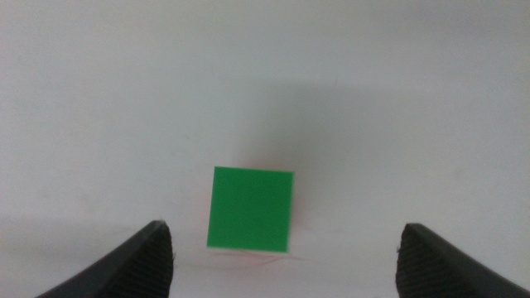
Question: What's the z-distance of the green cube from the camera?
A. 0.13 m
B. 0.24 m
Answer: B

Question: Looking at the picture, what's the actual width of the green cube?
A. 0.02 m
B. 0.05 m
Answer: B

